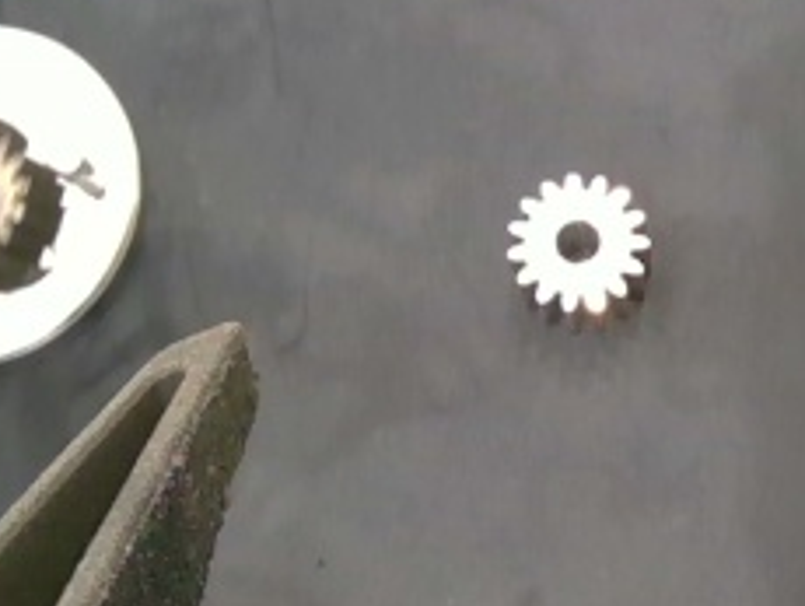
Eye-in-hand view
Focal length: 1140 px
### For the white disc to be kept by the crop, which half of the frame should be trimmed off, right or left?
right

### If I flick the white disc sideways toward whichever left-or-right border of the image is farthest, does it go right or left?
right

